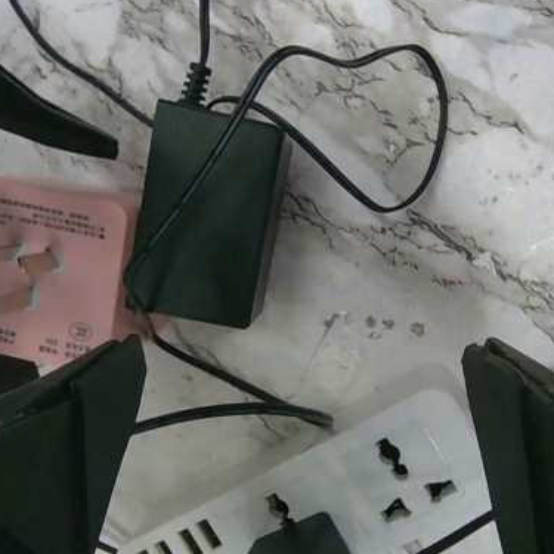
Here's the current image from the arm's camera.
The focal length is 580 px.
If the black adapter at (203, 274) had been mistakenly moved to exactly where the white power strip at (384, 504) is, which way would it need to go back in the image, left or right?
Left

Would the test x < width / 2 evaluate to true for the white power strip at (384, 504)?
No

